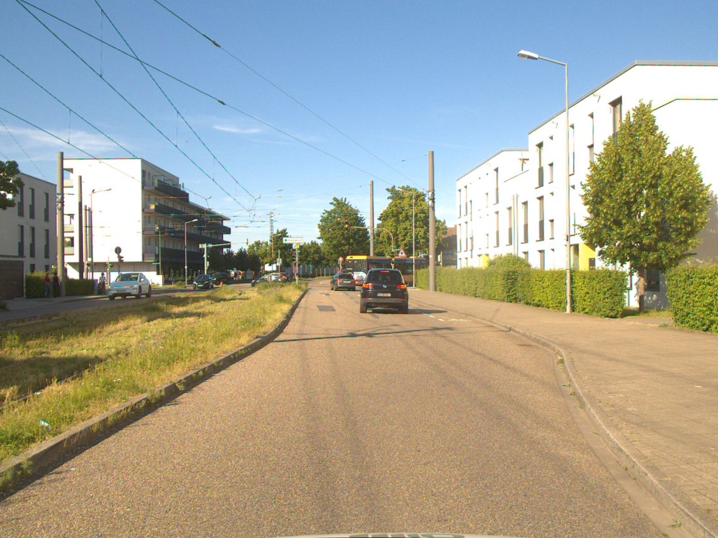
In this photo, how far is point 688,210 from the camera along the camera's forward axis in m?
21.5

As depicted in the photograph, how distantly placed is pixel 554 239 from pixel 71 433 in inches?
1352

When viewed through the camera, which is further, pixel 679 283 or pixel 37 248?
pixel 37 248

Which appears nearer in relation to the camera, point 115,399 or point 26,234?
point 115,399

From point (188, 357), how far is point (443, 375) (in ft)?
12.9

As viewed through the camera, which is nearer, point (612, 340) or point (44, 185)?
point (612, 340)

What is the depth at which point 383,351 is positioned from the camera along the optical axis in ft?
46.1

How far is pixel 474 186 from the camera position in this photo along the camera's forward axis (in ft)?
187

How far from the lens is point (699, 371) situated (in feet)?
32.7

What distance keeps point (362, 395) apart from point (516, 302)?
2406cm

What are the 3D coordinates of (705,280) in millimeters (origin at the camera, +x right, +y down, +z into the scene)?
(7977, 258, 16587)

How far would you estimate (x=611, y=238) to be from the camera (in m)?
23.5

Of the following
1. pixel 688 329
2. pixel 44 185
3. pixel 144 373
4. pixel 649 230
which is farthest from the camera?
pixel 44 185

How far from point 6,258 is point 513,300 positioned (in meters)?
30.7

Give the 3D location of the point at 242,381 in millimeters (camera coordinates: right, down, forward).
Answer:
(-1585, 1472, 9932)

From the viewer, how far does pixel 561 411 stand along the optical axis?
8.10 meters

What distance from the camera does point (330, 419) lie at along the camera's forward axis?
24.4 ft

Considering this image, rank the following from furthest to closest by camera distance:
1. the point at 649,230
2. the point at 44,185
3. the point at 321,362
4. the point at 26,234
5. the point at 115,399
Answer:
1. the point at 44,185
2. the point at 26,234
3. the point at 649,230
4. the point at 321,362
5. the point at 115,399

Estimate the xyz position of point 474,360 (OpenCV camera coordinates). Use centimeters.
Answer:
(205, 156, 1285)

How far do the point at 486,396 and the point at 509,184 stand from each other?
128 ft

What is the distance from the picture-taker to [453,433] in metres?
7.03

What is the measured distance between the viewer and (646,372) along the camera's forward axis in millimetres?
10212

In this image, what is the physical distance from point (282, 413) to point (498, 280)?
1117 inches
